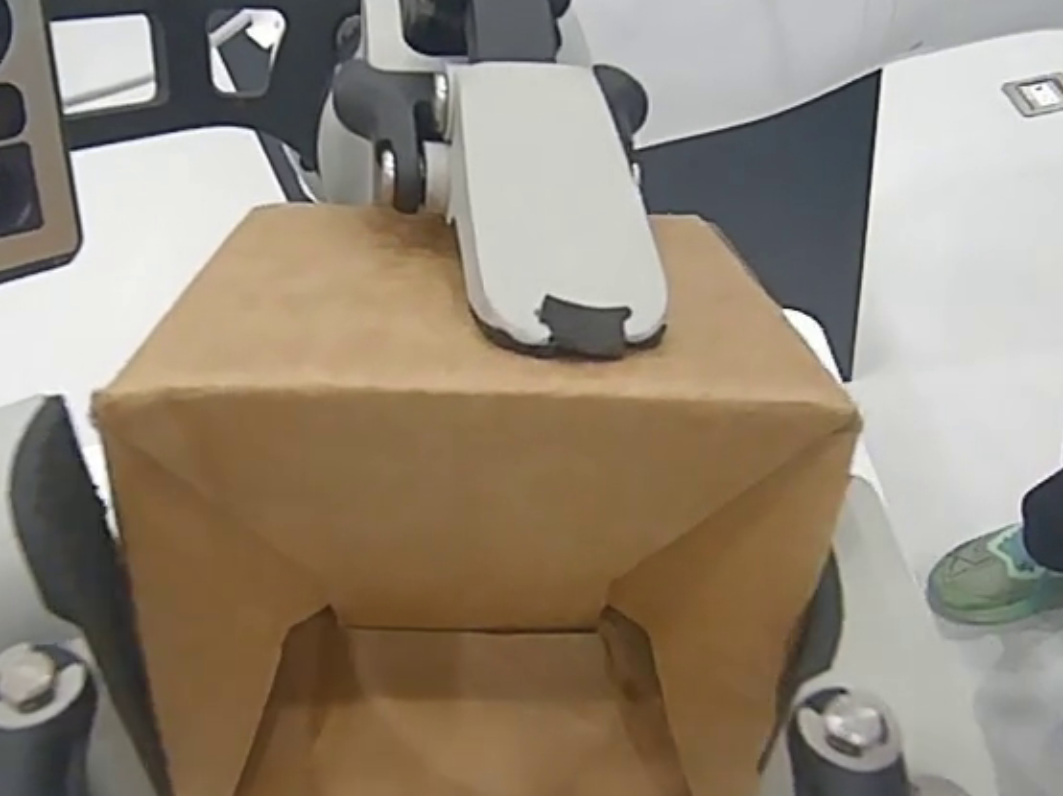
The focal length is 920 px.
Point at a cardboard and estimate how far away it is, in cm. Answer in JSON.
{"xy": [471, 610], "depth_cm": 11.9}
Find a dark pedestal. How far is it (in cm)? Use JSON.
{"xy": [785, 183], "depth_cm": 111.5}
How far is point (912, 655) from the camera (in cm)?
9.3
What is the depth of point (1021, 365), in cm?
135.4
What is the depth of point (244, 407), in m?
0.090
